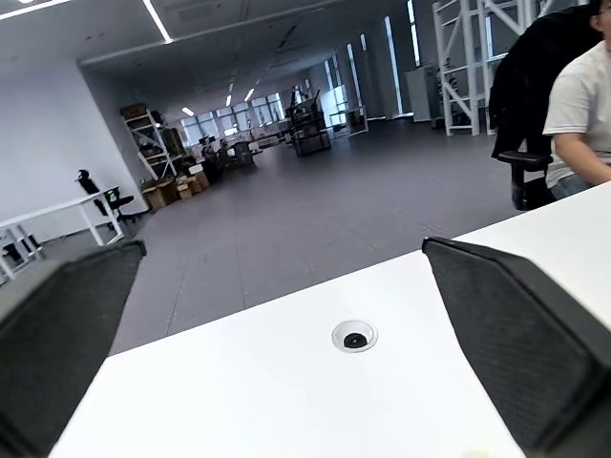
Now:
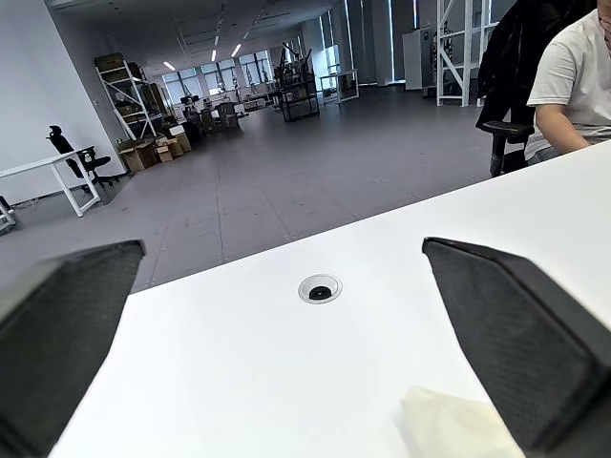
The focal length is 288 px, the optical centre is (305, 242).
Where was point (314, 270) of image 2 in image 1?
[346, 315]
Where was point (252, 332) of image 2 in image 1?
[288, 384]
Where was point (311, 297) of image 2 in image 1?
[346, 344]
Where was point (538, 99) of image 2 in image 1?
[555, 128]
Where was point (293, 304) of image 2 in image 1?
[329, 353]
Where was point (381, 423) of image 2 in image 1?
out of view
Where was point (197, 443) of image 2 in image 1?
out of view
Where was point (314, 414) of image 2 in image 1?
out of view
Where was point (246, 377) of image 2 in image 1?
[287, 436]
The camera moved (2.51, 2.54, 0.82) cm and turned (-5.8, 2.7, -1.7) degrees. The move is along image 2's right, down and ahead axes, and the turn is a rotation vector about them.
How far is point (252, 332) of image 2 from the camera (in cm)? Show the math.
In image 1: (288, 384)
Lens distortion: small
With the camera's turn undone = (288, 384) rotated by (5.8, -2.7, 1.7) degrees = (272, 349)
Shift in x = 272 - 252 = 20 px
Pixels from centre = 272 - 305 = -33 px
Depth = (focal length * move right - pixels from centre * move ahead) / shift = (288 * 2.51 - (-33) * 0.82) / 20 = (722.88 - (-27.06)) / 20 = 749.94 / 20 = 37.5 cm
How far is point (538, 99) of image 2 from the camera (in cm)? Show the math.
In image 1: (555, 128)
Lens distortion: small
With the camera's turn undone = (555, 128) rotated by (5.8, -2.7, 1.7) degrees = (546, 106)
Shift in x = 546 - 538 = 8 px, too small to triangulate
Depth by eye ≈ 104.8 cm
